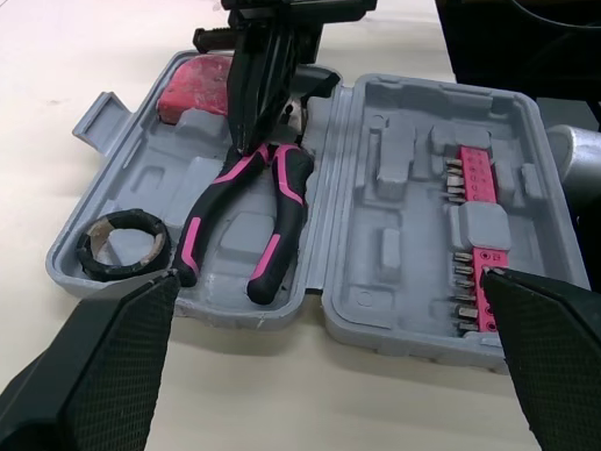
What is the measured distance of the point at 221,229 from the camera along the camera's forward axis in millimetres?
232

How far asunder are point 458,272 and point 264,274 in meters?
0.093

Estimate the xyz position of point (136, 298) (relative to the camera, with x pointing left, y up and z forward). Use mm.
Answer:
(28, -12, 78)

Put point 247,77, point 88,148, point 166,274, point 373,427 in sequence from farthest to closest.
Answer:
point 88,148
point 247,77
point 373,427
point 166,274

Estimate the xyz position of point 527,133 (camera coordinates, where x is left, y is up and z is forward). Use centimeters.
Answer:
(-13.5, 5.5, 27.4)

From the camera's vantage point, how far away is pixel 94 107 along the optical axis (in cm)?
25.3

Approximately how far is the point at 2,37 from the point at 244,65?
0.250 meters

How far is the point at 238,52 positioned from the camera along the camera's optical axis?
25.5cm

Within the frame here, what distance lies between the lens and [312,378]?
0.192m

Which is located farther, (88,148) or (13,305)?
(88,148)

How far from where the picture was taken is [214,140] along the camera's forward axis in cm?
27.2

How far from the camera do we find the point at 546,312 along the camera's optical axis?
2.97 inches

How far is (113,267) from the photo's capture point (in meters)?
0.207

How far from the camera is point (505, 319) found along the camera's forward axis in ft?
0.303

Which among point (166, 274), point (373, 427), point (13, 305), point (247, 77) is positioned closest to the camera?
point (166, 274)

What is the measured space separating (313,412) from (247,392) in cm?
2.9

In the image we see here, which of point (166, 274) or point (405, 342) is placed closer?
point (166, 274)

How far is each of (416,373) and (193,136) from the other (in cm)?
18.2

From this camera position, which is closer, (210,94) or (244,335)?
(244,335)

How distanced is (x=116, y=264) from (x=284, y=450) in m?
0.114

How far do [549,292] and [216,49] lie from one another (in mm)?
265

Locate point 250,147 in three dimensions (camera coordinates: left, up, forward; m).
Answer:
(0.027, 0.042, 0.248)

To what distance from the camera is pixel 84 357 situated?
0.203ft
